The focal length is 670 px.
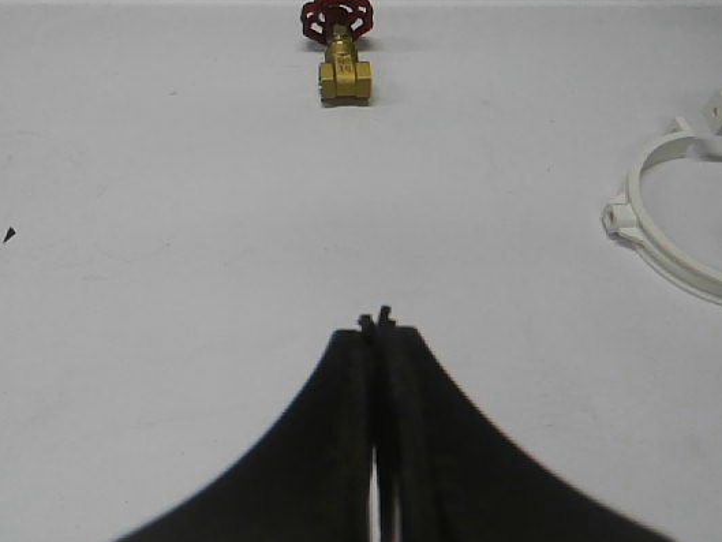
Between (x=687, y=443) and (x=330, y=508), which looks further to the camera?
(x=687, y=443)

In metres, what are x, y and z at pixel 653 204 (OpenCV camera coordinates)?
(0.183, -0.042, 0.417)

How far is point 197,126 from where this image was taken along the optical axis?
17.03 inches

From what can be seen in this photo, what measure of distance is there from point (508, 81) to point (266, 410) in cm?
29.2

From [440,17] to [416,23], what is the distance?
21mm

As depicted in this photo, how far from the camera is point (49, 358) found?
341 mm

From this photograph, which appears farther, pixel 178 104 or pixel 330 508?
pixel 178 104

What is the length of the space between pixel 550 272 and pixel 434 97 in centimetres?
15.5

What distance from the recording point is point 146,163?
1.354 feet

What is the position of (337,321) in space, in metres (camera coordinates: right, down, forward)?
(-0.012, 0.027, 0.362)

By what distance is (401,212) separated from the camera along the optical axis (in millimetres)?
403

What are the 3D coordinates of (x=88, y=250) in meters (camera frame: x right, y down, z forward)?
(-0.151, -0.012, 0.376)

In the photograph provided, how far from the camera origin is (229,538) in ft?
0.204

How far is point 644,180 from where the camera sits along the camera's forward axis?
1.400 ft

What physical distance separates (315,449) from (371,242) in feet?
1.022

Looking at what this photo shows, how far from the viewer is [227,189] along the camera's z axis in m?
0.405

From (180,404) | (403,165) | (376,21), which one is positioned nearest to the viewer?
(180,404)

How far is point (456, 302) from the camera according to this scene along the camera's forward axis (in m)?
0.371

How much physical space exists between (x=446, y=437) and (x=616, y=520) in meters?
0.023

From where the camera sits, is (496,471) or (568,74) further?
(568,74)

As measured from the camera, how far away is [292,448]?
0.082 m

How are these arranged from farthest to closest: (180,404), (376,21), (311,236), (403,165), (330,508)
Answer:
(376,21), (403,165), (311,236), (180,404), (330,508)

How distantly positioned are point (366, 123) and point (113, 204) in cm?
16.7
